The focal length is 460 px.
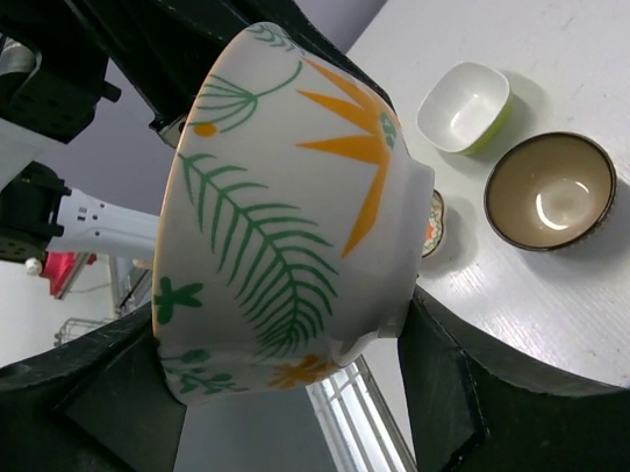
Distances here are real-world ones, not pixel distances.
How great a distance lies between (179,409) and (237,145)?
2.86 inches

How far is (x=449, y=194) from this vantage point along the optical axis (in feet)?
1.800

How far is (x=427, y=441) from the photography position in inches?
4.06

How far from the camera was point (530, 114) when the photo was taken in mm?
500

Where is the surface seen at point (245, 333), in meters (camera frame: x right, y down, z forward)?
(-0.016, 0.022, 0.103)

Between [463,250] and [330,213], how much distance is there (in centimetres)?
44.4

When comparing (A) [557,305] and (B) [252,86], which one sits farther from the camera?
(A) [557,305]

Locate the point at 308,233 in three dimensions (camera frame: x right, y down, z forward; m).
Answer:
(-0.001, -0.001, 0.102)

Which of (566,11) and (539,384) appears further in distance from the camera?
(566,11)

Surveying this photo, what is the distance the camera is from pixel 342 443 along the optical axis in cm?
56.6

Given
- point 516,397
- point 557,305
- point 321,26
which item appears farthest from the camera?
point 321,26

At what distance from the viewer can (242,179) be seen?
3.82 inches

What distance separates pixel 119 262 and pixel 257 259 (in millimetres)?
1278

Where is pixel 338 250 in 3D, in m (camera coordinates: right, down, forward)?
(0.005, 0.003, 0.106)

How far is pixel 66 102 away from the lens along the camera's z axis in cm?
27.4

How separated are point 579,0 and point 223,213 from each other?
0.563 meters

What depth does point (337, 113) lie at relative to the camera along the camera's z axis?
0.111m

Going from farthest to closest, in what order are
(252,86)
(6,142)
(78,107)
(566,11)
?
1. (566,11)
2. (6,142)
3. (78,107)
4. (252,86)

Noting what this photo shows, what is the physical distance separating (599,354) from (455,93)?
327 millimetres

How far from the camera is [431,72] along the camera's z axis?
0.618m

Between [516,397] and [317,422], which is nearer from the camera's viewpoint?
[516,397]

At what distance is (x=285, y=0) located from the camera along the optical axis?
161 millimetres

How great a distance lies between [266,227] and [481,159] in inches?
19.07
